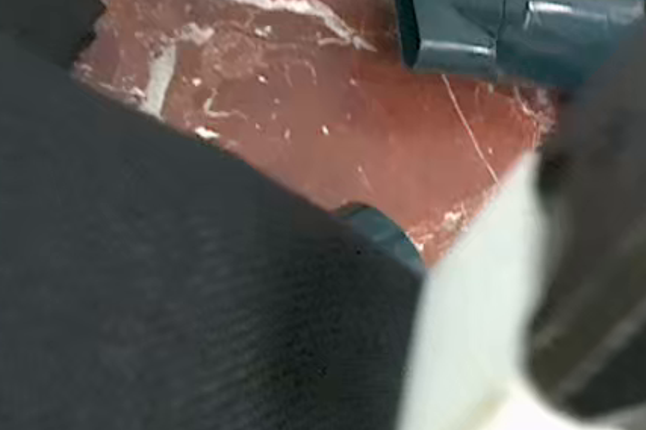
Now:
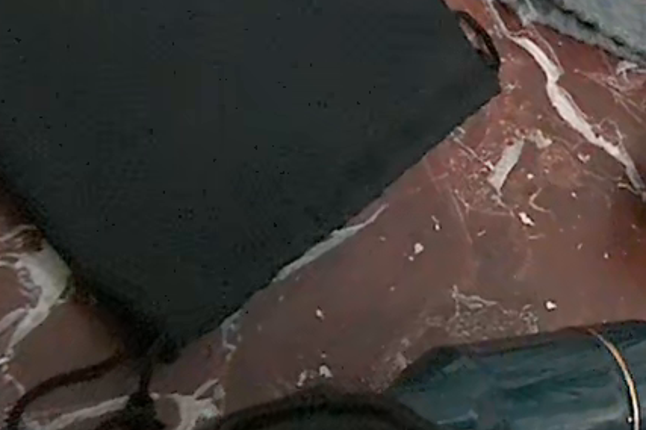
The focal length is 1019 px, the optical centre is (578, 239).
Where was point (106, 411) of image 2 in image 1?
out of view
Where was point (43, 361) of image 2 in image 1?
out of view
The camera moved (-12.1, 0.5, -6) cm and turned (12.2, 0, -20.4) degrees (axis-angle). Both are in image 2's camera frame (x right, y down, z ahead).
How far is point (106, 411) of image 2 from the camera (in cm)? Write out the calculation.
Match in image 1: out of view, so can't triangulate
Estimated depth: about 33.6 cm
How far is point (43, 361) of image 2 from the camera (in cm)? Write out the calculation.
Match in image 1: out of view, so can't triangulate
Estimated depth: about 32.8 cm
